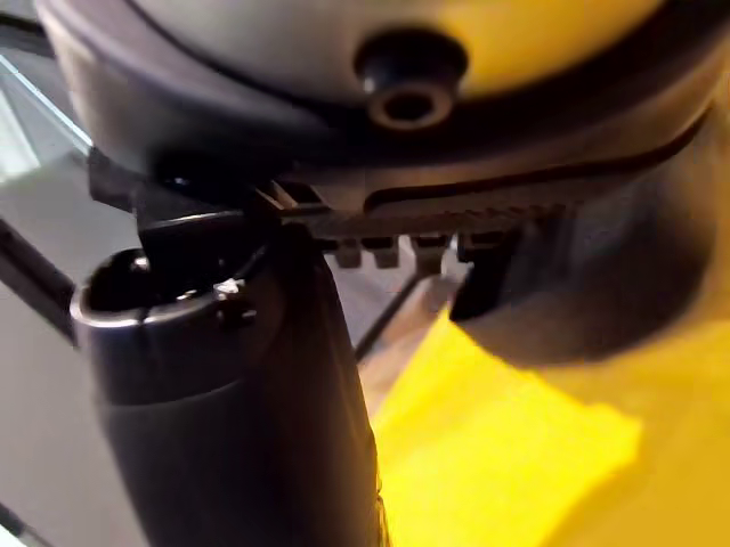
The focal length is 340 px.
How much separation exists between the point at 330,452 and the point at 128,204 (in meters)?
0.062

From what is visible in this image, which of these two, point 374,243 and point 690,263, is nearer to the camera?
point 374,243

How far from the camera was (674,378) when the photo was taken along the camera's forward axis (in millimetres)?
134

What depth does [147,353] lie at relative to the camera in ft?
0.154

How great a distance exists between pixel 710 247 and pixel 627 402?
0.070 m

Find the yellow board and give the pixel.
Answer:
[513,455]

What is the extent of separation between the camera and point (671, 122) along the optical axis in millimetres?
56

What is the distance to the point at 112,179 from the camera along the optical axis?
66 mm

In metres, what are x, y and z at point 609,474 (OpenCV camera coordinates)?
(0.093, 0.077, 0.135)

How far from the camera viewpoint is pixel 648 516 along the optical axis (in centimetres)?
11.9

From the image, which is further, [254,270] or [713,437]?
[713,437]

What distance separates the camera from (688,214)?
13.8 cm

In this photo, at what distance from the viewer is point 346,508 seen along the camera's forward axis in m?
0.070

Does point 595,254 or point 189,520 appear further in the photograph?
point 595,254

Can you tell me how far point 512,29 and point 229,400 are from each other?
64 millimetres

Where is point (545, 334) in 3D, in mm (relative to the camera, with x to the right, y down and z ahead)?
(81, 26, 161)

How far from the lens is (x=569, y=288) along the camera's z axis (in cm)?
15.6

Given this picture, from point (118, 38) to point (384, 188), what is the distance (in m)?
0.044
